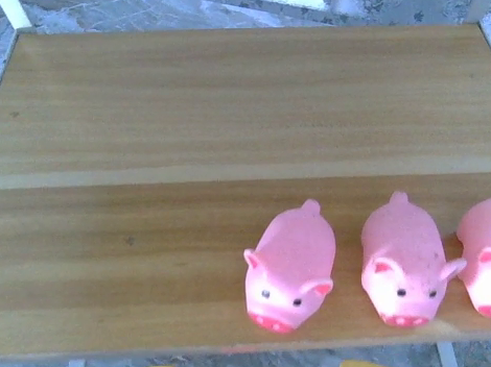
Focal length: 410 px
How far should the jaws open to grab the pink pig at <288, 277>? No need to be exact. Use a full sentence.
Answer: Width-wise, the pink pig at <288, 277> comes in at 0.03 meters.
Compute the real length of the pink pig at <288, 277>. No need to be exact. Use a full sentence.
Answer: In real life, the pink pig at <288, 277> is about 0.04 meters long.
